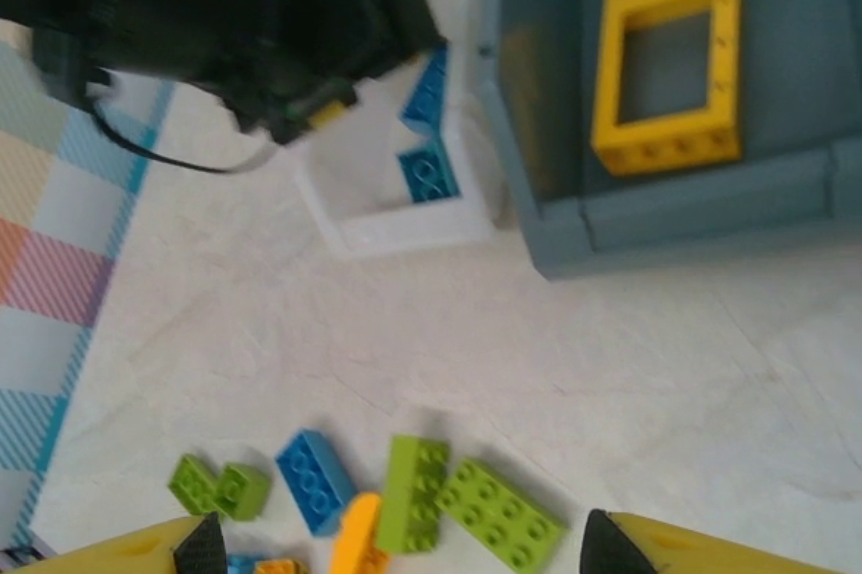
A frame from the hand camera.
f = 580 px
If fog creeps into the image from the bottom edge, which of the yellow brick at (698, 137) or the green brick at (511, 526) is swallowed first?
=> The green brick.
Rebuilding this photo as paper cutout layers, should the green lego at (241, 493) be placed in front of the yellow brick at (698, 137)?
=> No.
If a hand at the photo's centre reaches for the grey bin at (799, 181), does it go right or left?
=> Right.
If the photo is flipped horizontally, on which side of the yellow brick at (698, 137) would the green brick at (511, 526) appear: left or right?
=> Right.
Splitting the image down the middle and listing items per half, on which half's list, left or right, does the yellow brick at (698, 137) appear?
=> Right.
Suppose the image is rotated so its left edge becomes the top edge. Would the green lego at (241, 493) be above or below the green brick at (511, 526)?
=> Above.
